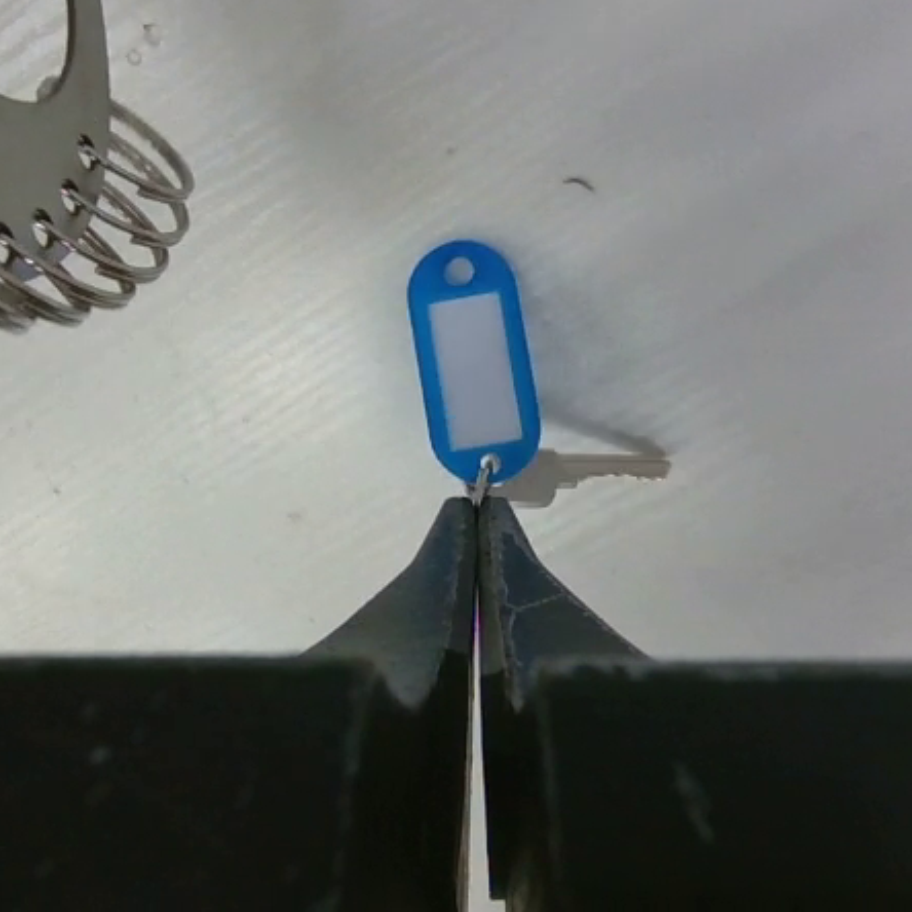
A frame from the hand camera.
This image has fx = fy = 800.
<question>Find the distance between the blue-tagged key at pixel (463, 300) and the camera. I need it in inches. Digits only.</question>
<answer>6.2</answer>
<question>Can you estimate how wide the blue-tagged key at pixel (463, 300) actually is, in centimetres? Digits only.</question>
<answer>2.2</answer>
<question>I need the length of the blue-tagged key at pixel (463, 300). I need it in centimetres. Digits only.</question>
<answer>4.9</answer>
